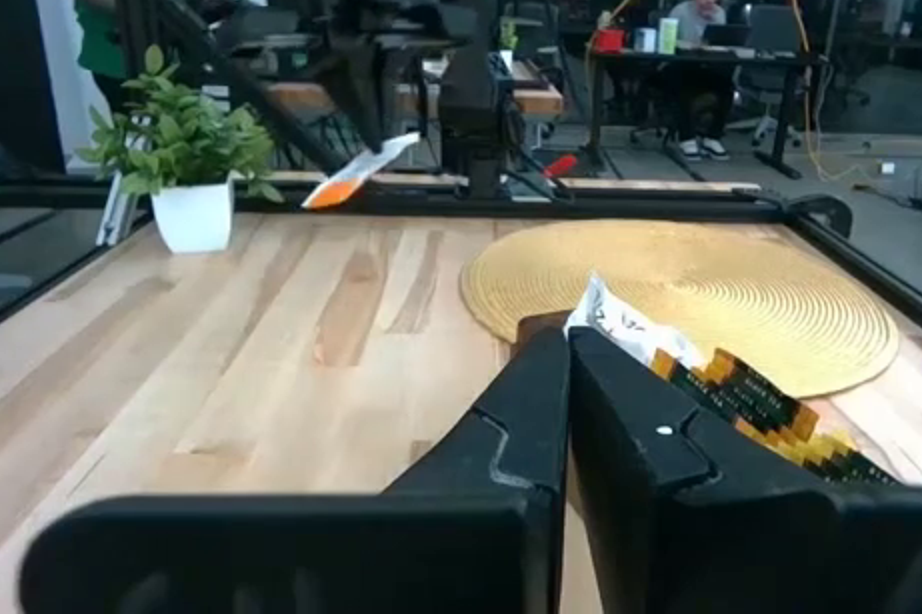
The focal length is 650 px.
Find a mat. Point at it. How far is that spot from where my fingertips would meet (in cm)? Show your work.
Where the fingertips would meet: at (581, 365), depth ≈ 10.9 cm
Mat: at (721, 295), depth ≈ 56.1 cm
Forward = object depth - fingertip depth = 56.1 - 10.9 = 45.2 cm
Right of the fingertips ≈ 16.5 cm
Down from the fingertips ≈ 1.6 cm
Straight-line distance = √(forward² + right² + down²) = √(45.2² + 16.5² + 1.6²) = 48.1 cm
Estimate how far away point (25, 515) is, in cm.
29.2
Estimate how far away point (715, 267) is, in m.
0.619
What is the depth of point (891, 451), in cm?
37.0
